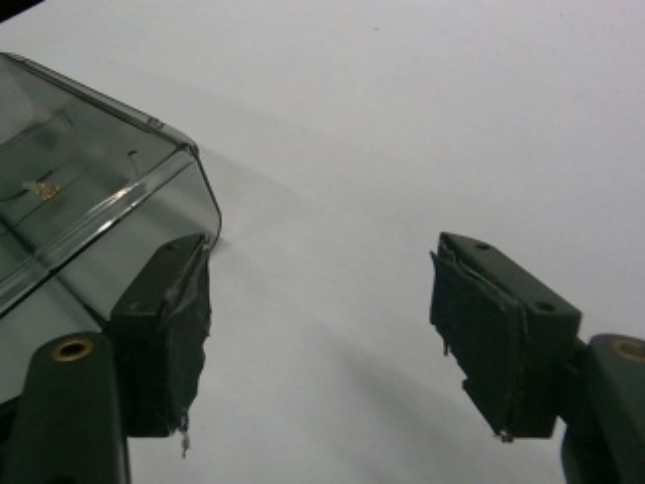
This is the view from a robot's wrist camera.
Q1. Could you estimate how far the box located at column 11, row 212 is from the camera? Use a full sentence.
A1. The estimated depth of the box located at column 11, row 212 from the camera is 21 centimeters.

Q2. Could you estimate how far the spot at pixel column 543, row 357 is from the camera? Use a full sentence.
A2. The estimated depth of the spot at pixel column 543, row 357 from the camera is 7 centimeters.

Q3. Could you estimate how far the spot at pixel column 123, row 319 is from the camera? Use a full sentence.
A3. The estimated depth of the spot at pixel column 123, row 319 from the camera is 6 centimeters.

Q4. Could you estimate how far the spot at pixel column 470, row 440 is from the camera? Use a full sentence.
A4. The estimated depth of the spot at pixel column 470, row 440 from the camera is 13 centimeters.

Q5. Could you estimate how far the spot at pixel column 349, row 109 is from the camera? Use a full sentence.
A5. The estimated depth of the spot at pixel column 349, row 109 from the camera is 23 centimeters.

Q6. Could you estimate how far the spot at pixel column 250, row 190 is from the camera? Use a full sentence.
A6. The estimated depth of the spot at pixel column 250, row 190 from the camera is 20 centimeters.

